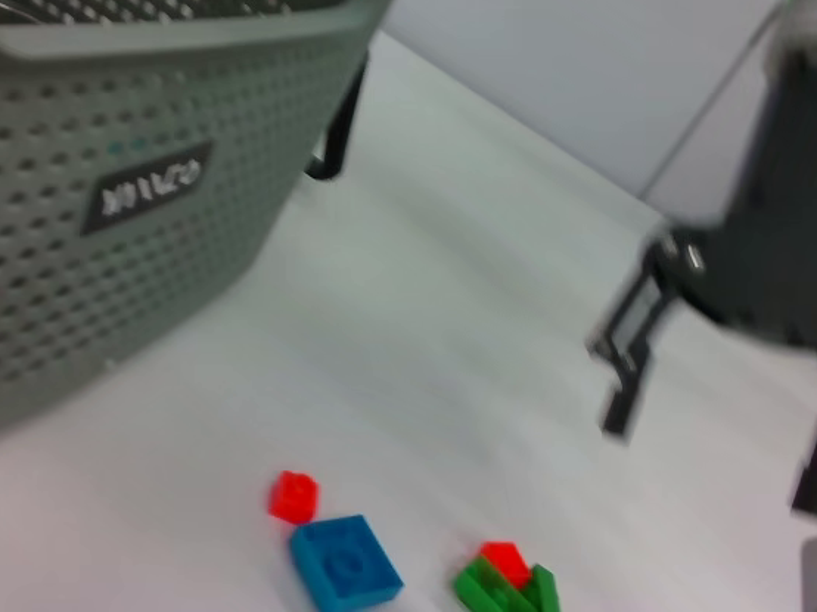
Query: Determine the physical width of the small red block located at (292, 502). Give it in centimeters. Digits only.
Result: 1.7
